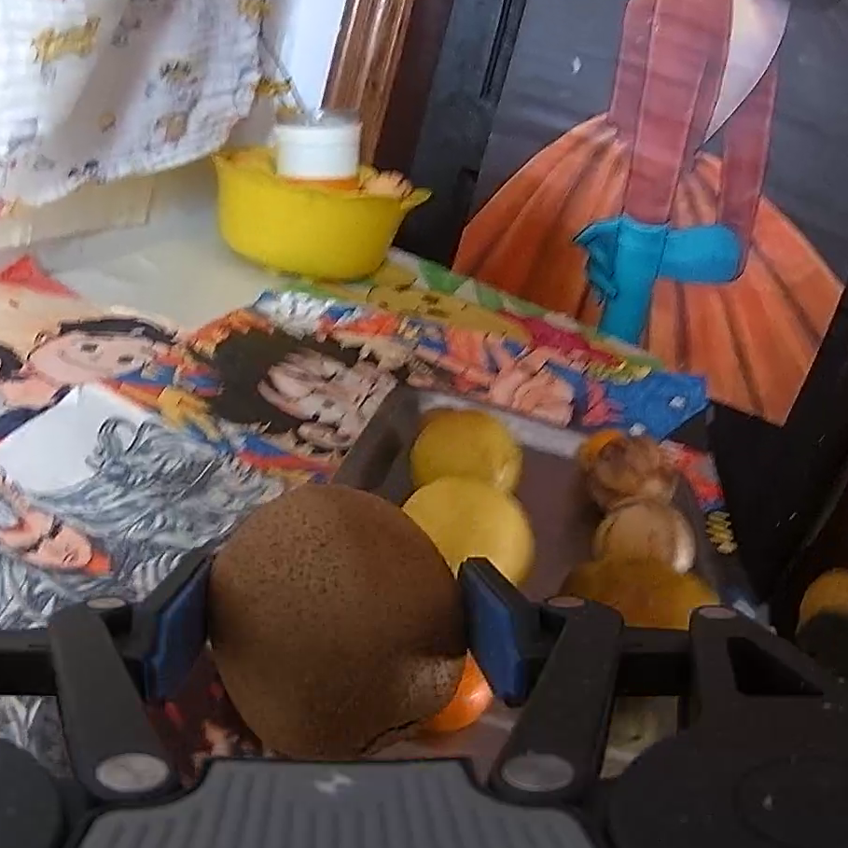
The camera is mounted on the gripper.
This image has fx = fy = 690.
(1) Hey, quick question: would the brown kiwi near (337, 613) be too wide for the gripper if the fingers open to 0.03 m? Yes or no?
Solution: yes
(2) Answer right or left: where is the brown kiwi near (337, 613) relative to the orange skirt near (751, 335) in the photo?
Solution: left
(3) Please state how far the orange skirt near (751, 335) has to travel left/right, up/down and forward/back, in directions relative to the camera, to get to the yellow bowl near (274, 221). [metres]
Solution: 0.69 m left, then 0.06 m up, then 0.31 m back
(4) Up or down in the image: which way must the brown kiwi near (337, 613) move to reach the orange skirt near (751, 335)?
Solution: up
(5) Would a robot that picked up the brown kiwi near (337, 613) and carried it to the orange skirt near (751, 335) need to move it farther from the camera or closer to the camera?
Solution: farther
